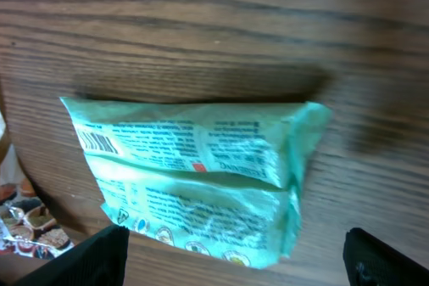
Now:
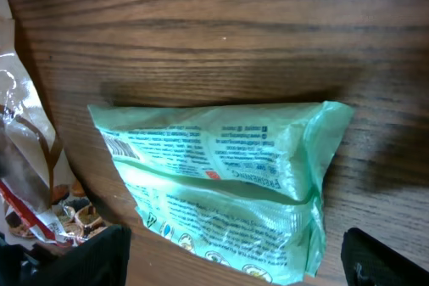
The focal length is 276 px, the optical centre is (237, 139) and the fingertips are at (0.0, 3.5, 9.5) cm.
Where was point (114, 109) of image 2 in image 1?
[91, 102]
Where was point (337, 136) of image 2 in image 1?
[317, 132]
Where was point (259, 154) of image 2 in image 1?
[249, 146]
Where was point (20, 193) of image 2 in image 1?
out of view
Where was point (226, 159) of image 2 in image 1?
[217, 152]
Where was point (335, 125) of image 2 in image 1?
[316, 122]
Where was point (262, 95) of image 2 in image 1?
[247, 95]
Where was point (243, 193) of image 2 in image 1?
[229, 183]
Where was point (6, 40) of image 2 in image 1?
out of view
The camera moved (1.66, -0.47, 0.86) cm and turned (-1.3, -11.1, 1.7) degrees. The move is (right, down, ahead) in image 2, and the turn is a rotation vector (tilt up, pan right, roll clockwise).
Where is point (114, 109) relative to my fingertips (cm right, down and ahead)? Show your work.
Same point in image 1: (91, 102)
Lens distortion: small
With the camera's turn undone = (91, 102) rotated by (1.3, 11.1, -1.7) degrees = (152, 102)
Parallax in x = 152 - 114 = 38 px
Pixels from centre = 152 - 237 = -85 px
Depth = (focal length * move right - pixels from centre * move ahead) / parallax = (276 * 1.66 - (-85) * 0.86) / 38 = (458.16 - (-73.1)) / 38 = 531.26 / 38 = 14.0 cm
Right of the camera = (x - centre x) * depth / focal length = (114 - 237) * 14.0 / 276 = -6.2 cm
Down from the camera = (y - centre y) * depth / focal length = (109 - 139) * 14.0 / 276 = -1.5 cm
From the fingertips = (right, down, depth) - fingertips = (-6.2, -1.5, 14.0) - (0.0, 3.5, 9.5) = (-6.2, -5.0, 4.5) cm
Is that point where the fingertips would close? no
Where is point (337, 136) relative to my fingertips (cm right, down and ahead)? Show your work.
Same point in image 1: (317, 132)
Lens distortion: small
With the camera's turn undone = (317, 132) rotated by (1.3, 11.1, -1.7) degrees = (379, 121)
Parallax in x = 379 - 337 = 42 px
Pixels from centre = 379 - 237 = 142 px
Depth = (focal length * move right - pixels from centre * move ahead) / parallax = (276 * 1.66 - 142 * 0.86) / 42 = (458.16 - 122.12) / 42 = 336.04 / 42 = 8.0 cm
Right of the camera = (x - centre x) * depth / focal length = (337 - 237) * 8.0 / 276 = 2.9 cm
Down from the camera = (y - centre y) * depth / focal length = (136 - 139) * 8.0 / 276 = -0.1 cm
From the fingertips = (right, down, depth) - fingertips = (2.9, -0.1, 8.0) - (0.0, 3.5, 9.5) = (2.9, -3.6, -1.5) cm
Is that point where the fingertips would close? no
